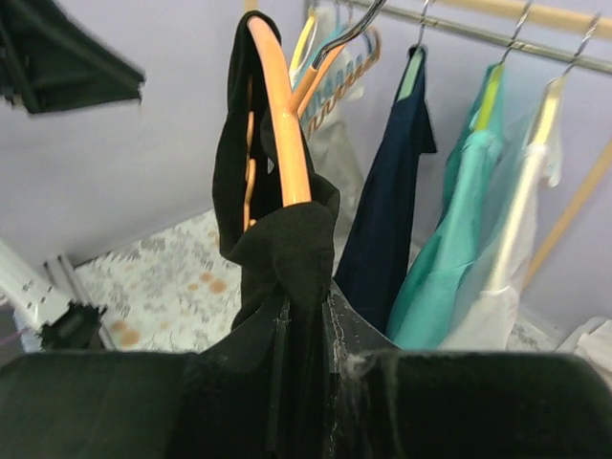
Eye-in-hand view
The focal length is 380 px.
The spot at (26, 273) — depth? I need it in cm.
about 54.8 centimetres

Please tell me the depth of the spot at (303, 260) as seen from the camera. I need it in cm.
about 12.1 centimetres

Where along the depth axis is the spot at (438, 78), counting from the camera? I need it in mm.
about 745 millimetres

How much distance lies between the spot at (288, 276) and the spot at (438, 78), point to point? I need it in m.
about 0.753 metres

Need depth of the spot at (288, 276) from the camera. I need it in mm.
about 120 millimetres

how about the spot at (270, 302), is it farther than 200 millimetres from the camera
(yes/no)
no

